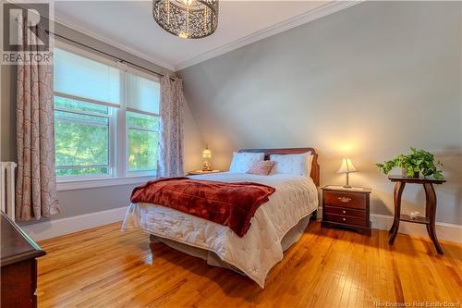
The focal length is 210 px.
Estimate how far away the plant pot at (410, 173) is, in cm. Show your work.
Edge pixels: (401, 172), (420, 176)
Real size ≈ 22.8 cm
Size in pixels = √((420 − 401)² + (176 − 172)²) = 19 px
Distance from the camera = focal length × real size / size in pixels = 210 × 22.8 / 19 = 252.0 cm
